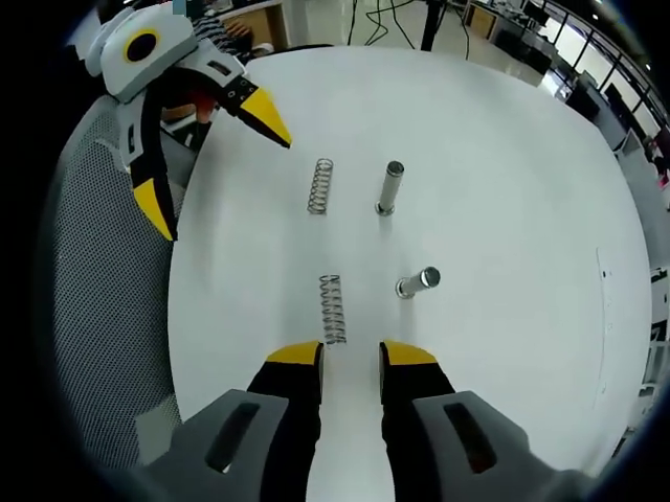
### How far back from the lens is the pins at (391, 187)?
15.1 cm

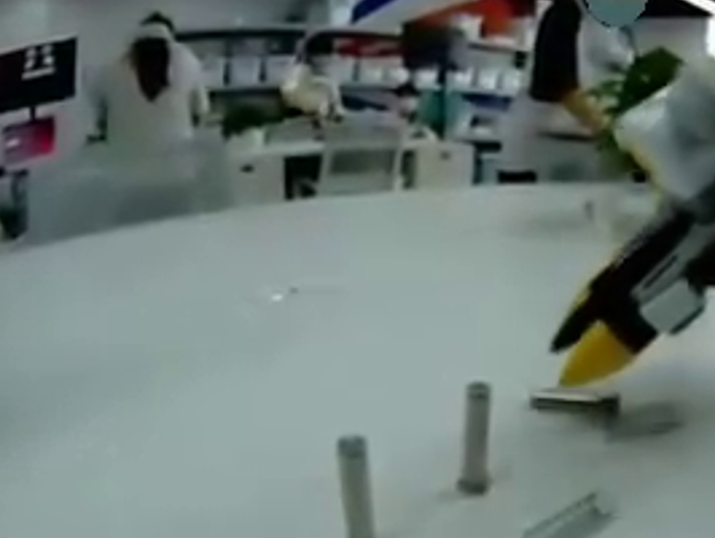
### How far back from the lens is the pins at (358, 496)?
22.3 cm

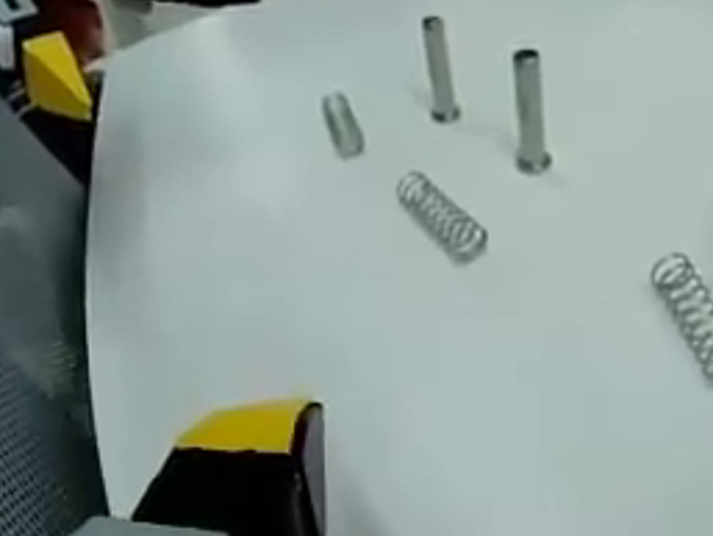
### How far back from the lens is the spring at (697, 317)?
18.1 cm

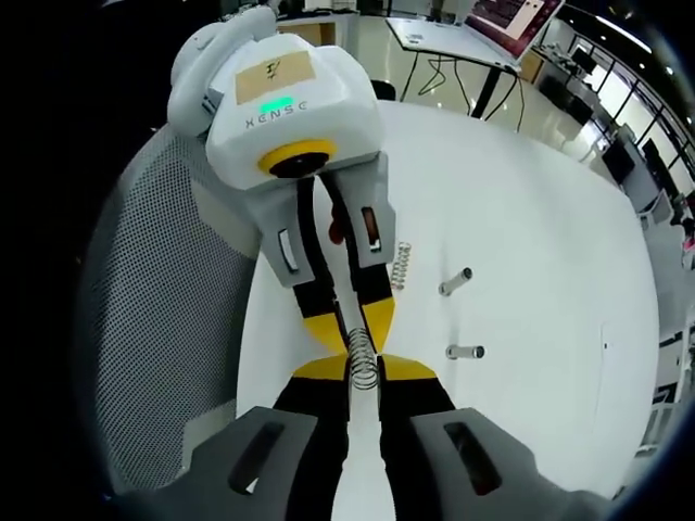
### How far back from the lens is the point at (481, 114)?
59.1 cm

